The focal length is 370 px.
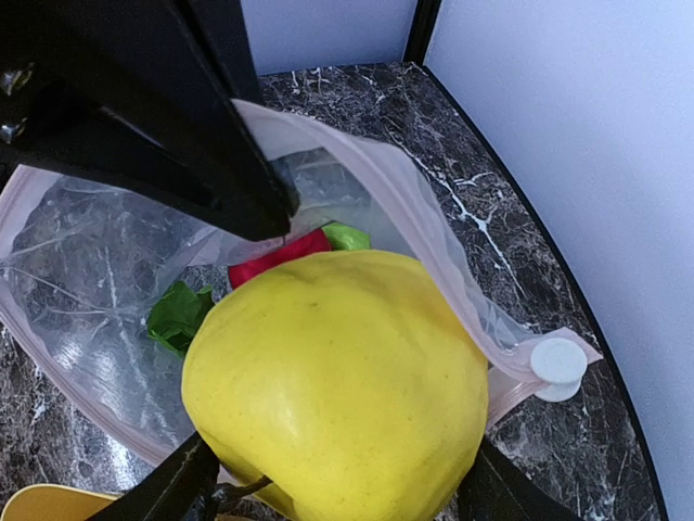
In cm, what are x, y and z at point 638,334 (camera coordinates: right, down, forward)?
(36.4, 8.9, 34.0)

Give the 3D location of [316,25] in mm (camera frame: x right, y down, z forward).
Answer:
(-34, -386, 526)

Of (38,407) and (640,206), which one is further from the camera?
(640,206)

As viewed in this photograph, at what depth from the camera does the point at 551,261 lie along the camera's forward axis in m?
0.420

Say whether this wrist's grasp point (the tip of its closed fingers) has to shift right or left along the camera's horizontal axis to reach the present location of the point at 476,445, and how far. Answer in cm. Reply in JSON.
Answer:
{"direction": "right", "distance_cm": 3.0}

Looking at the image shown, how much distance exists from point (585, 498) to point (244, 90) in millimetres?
458

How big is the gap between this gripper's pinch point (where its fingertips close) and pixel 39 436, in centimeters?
35.6

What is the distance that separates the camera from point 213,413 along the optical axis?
65 mm

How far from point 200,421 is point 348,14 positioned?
25.16 inches

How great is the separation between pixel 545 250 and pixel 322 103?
371 millimetres

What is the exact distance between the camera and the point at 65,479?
242mm

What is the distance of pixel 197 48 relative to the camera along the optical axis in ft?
0.166

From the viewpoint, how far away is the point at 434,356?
0.067m

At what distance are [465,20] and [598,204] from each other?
360 millimetres

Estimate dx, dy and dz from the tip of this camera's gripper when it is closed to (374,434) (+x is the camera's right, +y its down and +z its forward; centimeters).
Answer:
(0.6, -2.3, -3.6)

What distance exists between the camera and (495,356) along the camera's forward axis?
0.077 m

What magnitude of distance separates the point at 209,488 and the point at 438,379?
0.067 m

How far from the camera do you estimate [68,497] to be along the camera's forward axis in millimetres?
168

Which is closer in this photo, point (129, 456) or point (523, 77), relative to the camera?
point (129, 456)

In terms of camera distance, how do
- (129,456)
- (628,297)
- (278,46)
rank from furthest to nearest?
(278,46)
(628,297)
(129,456)

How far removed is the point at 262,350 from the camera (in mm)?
63

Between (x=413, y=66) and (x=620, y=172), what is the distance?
406 millimetres

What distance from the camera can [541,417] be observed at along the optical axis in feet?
1.064

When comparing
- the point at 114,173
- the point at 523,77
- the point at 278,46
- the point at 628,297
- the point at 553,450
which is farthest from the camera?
the point at 278,46

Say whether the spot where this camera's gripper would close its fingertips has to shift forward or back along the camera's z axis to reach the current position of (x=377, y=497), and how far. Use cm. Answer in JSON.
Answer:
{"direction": "back", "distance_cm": 3.8}

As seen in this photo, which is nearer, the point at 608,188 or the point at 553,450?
the point at 553,450

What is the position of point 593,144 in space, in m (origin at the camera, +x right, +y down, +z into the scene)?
(0.307, -0.139, 0.356)
